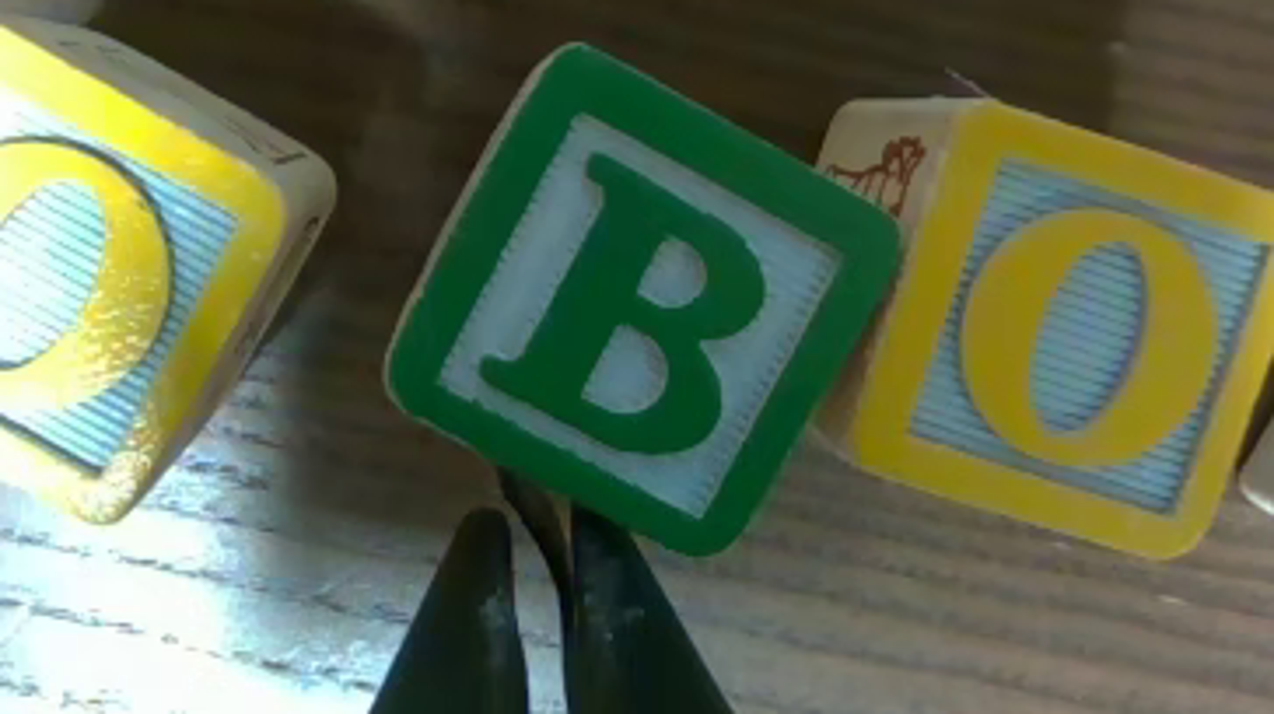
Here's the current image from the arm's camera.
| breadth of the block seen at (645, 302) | 2.9 centimeters |
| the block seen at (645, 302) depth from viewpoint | 8.0 centimeters |
